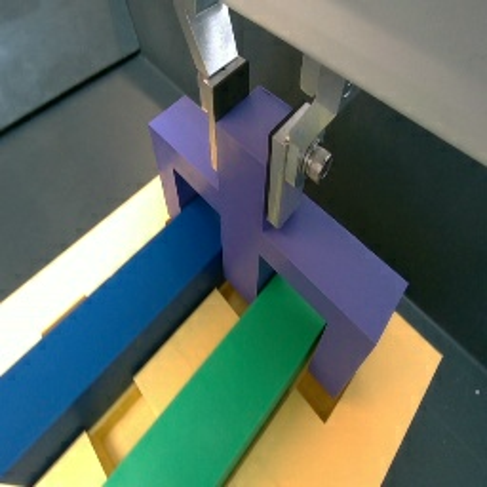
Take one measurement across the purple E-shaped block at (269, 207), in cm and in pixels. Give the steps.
Actual span ≈ 15.3 cm
Edges: (177, 102), (381, 333)
Span in pixels = √((381 − 177)² + (333 − 102)²) = 308 px
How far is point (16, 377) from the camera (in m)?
0.158
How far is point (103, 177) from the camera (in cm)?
33.4
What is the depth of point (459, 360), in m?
0.245
